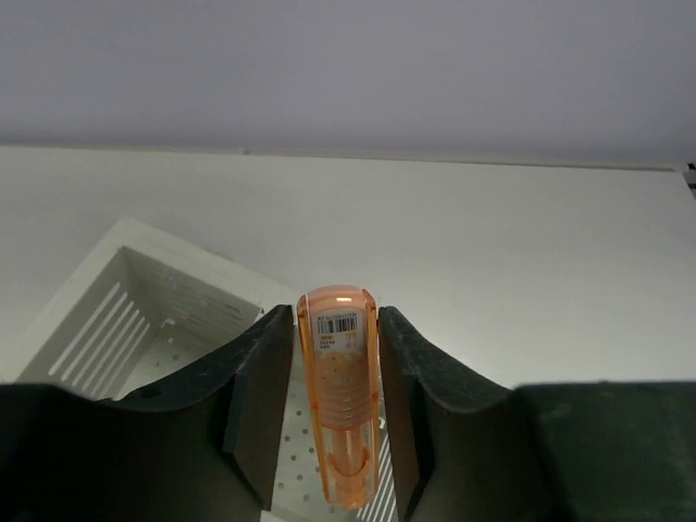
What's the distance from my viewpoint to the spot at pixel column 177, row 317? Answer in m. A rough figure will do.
approximately 0.26 m
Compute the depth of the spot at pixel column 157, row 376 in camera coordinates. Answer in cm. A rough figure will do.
approximately 27 cm
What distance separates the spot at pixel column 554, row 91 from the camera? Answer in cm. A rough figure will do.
approximately 38 cm
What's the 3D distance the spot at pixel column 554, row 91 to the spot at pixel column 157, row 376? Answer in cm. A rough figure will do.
approximately 40 cm
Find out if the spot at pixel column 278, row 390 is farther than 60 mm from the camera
yes
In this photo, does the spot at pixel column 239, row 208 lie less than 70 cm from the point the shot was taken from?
yes
